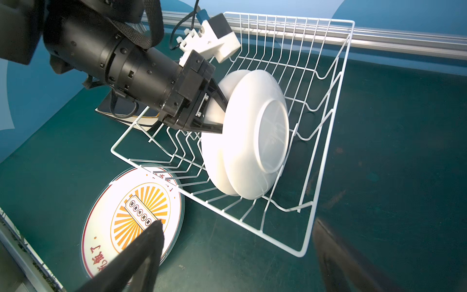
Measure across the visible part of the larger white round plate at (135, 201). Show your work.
Physical size: about 19.9 cm
Opposite edges: (84, 228), (183, 208)
Apparent size = sqrt((183 - 84)^2 + (228 - 208)^2) = 101 px
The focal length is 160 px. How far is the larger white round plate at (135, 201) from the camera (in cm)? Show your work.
Depth = focal length * physical size / apparent size = 160 * 19.9 / 101 = 31.5 cm
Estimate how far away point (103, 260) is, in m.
0.29
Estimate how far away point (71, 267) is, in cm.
31.1
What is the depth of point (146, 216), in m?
0.32
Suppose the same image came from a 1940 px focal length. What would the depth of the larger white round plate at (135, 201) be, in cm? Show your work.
Depth = focal length * physical size / apparent size = 1940 * 19.9 / 101 = 382.2 cm
